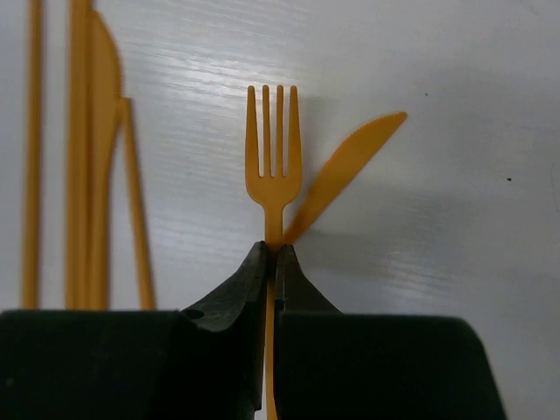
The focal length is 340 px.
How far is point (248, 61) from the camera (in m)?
0.145
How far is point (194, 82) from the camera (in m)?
0.150
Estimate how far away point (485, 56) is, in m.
0.135
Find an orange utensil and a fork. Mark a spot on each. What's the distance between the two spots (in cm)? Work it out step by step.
Orange utensil: at (368, 139), depth: about 14.9 cm
Fork: at (276, 190), depth: about 13.8 cm
Offset in the image plane: about 4.5 cm
Depth offset = 14.9 - 13.8 = 1.1 cm
Distance = sqrt(offset in the image plane^2 + depth offset^2) = sqrt(4.5^2 + 1.1^2) = 4.6 cm
